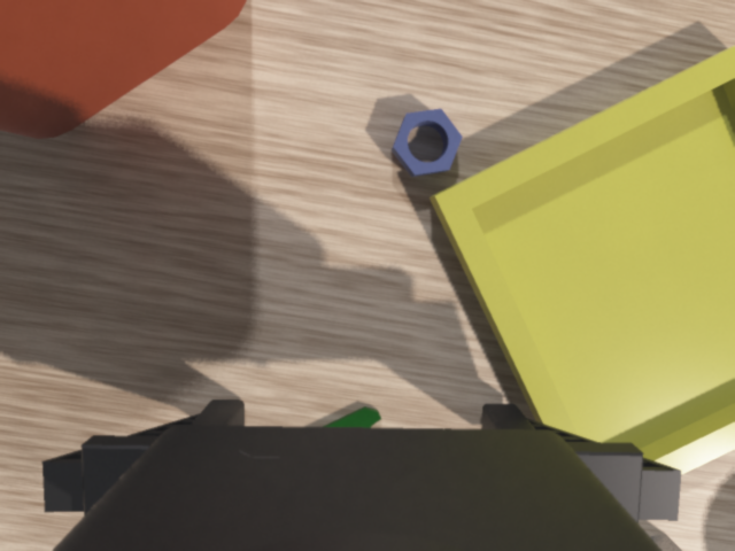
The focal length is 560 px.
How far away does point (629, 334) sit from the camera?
0.160m

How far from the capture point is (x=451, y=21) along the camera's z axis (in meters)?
0.152

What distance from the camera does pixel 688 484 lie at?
0.169 metres

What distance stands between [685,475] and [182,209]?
16.8cm

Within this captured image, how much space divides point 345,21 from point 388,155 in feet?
0.124

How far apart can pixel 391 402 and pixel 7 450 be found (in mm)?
112

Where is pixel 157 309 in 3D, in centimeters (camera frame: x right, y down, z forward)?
(-5.9, 1.0, 15.8)

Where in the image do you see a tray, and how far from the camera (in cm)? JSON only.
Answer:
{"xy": [617, 268], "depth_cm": 15.8}

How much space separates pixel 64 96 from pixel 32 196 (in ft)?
0.117

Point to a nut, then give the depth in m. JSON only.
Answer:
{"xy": [441, 127], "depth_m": 0.148}

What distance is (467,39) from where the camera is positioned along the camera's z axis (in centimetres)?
15.3

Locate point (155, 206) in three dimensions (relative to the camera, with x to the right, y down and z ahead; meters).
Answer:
(-0.059, -0.019, 0.155)

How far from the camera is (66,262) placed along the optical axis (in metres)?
0.156

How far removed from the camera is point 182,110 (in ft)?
0.500

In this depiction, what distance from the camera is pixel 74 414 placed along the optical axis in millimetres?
161

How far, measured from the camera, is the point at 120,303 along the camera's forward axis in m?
0.158
